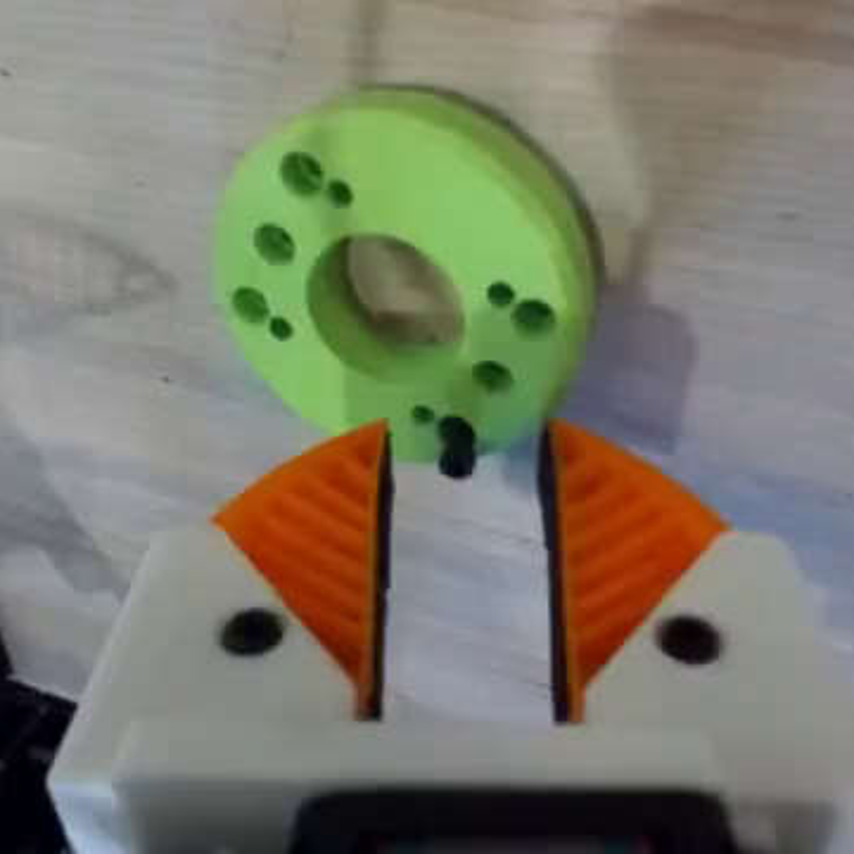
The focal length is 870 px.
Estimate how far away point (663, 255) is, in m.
0.191
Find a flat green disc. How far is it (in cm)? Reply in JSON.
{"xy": [385, 193], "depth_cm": 18.0}
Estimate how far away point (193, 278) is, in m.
0.235
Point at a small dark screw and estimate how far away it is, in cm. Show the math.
Position in the image: (454, 444)
Edge pixels: (455, 418), (459, 477)
Apparent size = √((459 - 455)² + (477 - 418)²) = 59 px
Real size ≈ 1.4 cm
Distance = focal length · real size / apparent size = 870 · 1.4 / 59 = 20.6 cm
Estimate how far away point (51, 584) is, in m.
0.343
